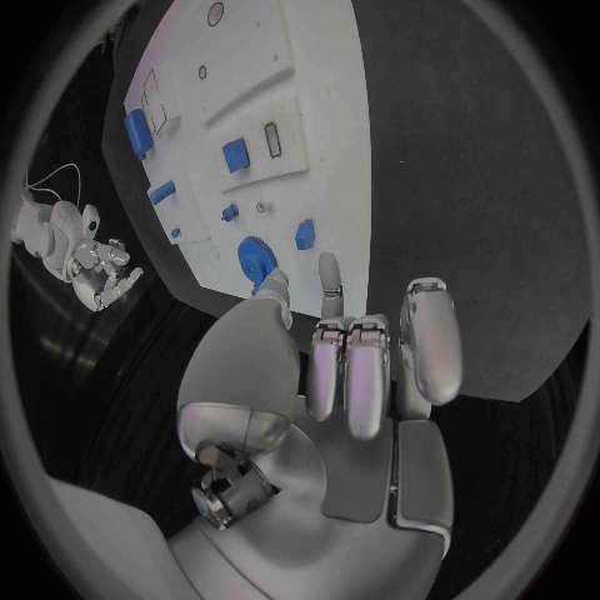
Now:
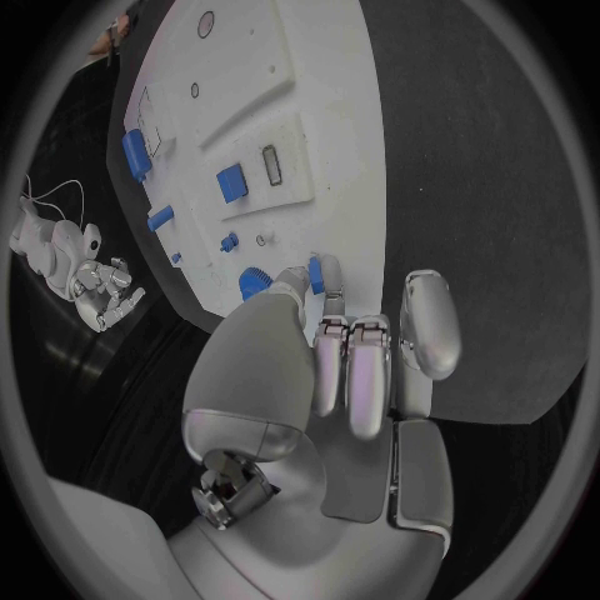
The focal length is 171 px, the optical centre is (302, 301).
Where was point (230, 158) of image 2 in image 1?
[234, 133]
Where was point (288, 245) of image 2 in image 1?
[284, 212]
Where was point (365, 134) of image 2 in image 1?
[353, 114]
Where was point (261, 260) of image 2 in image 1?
[260, 229]
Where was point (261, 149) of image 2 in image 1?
[264, 125]
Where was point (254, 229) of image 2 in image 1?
[254, 198]
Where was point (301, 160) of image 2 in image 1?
[299, 135]
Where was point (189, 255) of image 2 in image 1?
[188, 229]
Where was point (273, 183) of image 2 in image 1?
[273, 155]
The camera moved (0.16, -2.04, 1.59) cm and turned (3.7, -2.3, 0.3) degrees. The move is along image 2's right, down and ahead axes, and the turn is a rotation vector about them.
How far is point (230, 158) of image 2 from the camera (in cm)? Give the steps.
Match in image 1: (234, 133)
Lens distortion: too large to triangulate
Estimated depth ≈ 11.7 cm
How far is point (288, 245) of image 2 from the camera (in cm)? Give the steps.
Match in image 1: (284, 212)
Lens distortion: too large to triangulate
Estimated depth ≈ 15.6 cm
